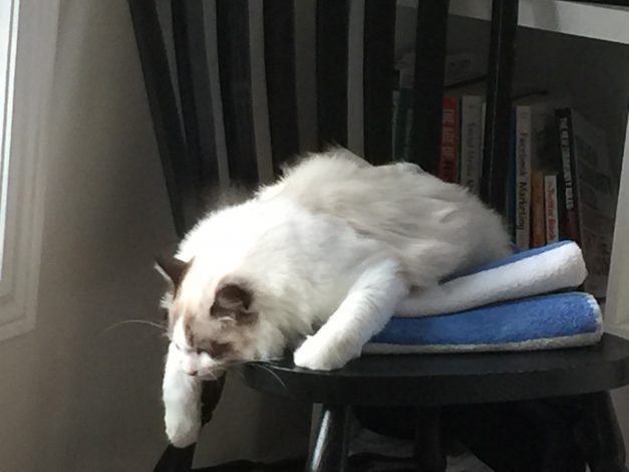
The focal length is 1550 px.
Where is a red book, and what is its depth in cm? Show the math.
Location: (449, 142)
Edges: (447, 181), (450, 96)
Size in the image = √((450 − 447)² + (181 − 96)²) = 85 px
Real size ≈ 11.7 cm
Distance from the camera = focal length × real size / size in the image = 1550 × 11.7 / 85 = 213.4 cm
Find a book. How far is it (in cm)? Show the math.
Location: (589, 195)
Edges: (577, 112), (601, 297)
Size in the image = √((601 − 577)² + (297 − 112)²) = 187 px
Real size ≈ 25.9 cm
Distance from the camera = focal length × real size / size in the image = 1550 × 25.9 / 187 = 214.7 cm
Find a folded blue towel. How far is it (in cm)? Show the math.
Location: (498, 326)
Edges: (365, 346), (600, 316)
Size in the image = √((600 − 365)² + (346 − 316)²) = 237 px
Real size ≈ 25.3 cm
Distance from the camera = focal length × real size / size in the image = 1550 × 25.3 / 237 = 165.5 cm
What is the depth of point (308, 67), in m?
2.227
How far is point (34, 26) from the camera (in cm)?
181.6
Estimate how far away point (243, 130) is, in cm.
190.9
